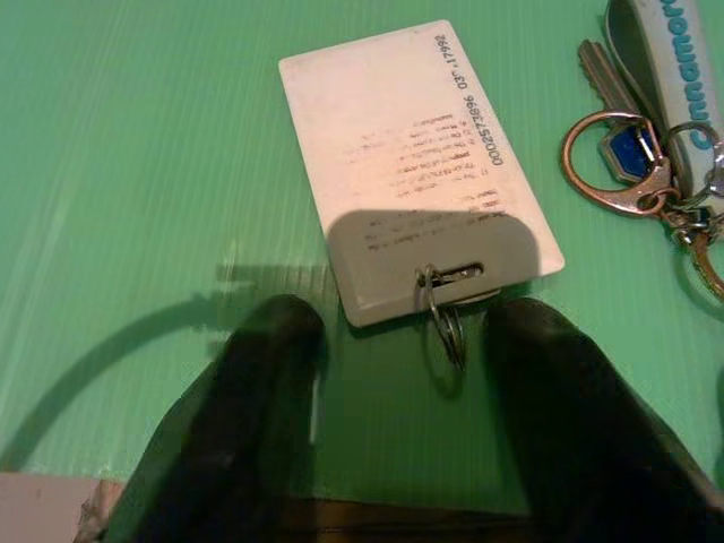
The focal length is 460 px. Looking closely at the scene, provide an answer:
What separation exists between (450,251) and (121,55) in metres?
0.120

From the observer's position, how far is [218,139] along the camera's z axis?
0.128 m

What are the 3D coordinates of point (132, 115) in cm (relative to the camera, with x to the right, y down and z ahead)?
(-6.7, -4.6, 13.4)

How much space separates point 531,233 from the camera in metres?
0.100

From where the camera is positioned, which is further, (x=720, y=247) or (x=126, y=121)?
(x=126, y=121)

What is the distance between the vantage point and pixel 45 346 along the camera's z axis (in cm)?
11.1

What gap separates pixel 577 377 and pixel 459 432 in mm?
33

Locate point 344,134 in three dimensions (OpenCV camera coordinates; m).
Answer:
(-0.004, -0.034, 0.113)

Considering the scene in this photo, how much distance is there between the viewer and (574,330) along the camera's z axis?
8.7 cm

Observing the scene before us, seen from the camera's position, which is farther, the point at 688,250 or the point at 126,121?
the point at 126,121

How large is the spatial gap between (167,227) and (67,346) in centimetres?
3.7

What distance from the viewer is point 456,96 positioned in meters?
0.115

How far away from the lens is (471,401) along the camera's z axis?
0.098m

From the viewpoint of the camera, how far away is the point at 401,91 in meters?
0.116

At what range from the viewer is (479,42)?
0.427ft

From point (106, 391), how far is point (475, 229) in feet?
0.303

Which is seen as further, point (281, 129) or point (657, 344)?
point (281, 129)

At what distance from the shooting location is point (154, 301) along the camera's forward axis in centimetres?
11.4

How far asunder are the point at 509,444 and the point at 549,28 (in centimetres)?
11.3

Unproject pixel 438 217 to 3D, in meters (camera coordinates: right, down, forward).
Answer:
(0.017, -0.012, 0.103)
